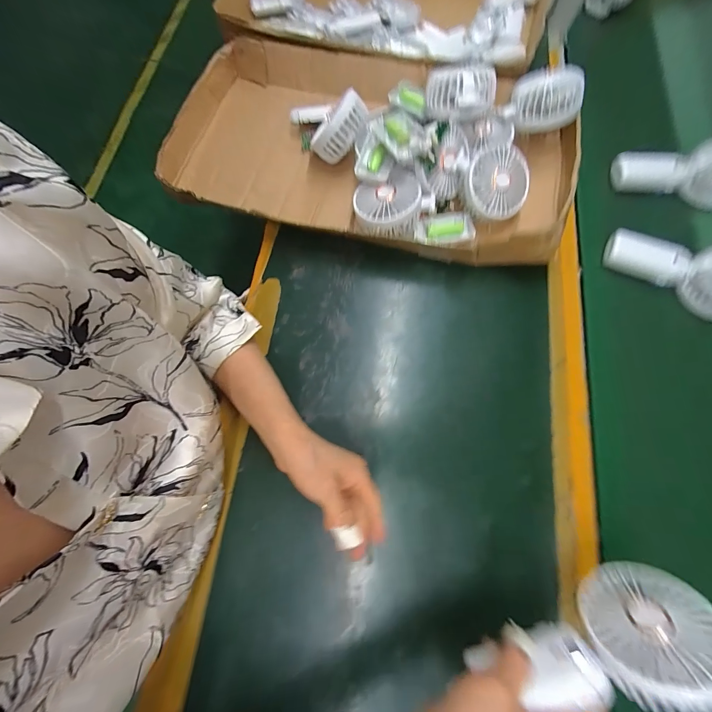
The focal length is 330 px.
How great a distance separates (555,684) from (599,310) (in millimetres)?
518

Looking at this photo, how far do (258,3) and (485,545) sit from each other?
3.147 feet

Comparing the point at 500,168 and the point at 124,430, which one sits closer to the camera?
the point at 124,430

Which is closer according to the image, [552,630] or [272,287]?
[552,630]

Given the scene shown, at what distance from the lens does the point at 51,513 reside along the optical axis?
19.1 cm

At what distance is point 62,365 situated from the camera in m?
0.180

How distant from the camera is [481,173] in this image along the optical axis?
0.428 m

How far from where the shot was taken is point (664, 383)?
526 millimetres

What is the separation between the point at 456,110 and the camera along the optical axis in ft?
1.346

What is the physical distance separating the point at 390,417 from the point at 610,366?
0.438m

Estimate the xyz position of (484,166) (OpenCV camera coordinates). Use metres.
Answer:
(0.164, -0.242, 0.425)

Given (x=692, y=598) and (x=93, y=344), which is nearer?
(x=93, y=344)

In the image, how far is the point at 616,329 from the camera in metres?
0.551

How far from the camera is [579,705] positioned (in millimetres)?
231

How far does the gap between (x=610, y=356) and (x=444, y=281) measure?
355 mm

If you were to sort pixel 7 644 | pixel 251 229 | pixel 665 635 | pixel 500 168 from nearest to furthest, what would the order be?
pixel 7 644, pixel 665 635, pixel 500 168, pixel 251 229

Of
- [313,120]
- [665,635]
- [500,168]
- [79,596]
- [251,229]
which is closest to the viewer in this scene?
[79,596]

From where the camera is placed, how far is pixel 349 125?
44.8cm

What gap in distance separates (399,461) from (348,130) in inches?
17.15

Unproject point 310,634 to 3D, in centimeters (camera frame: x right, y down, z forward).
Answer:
(-4.5, 27.5, 32.8)

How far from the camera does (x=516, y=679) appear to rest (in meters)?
0.228

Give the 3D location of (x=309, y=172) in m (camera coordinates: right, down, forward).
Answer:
(-0.070, -0.276, 0.500)

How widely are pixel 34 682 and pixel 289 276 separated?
398 millimetres
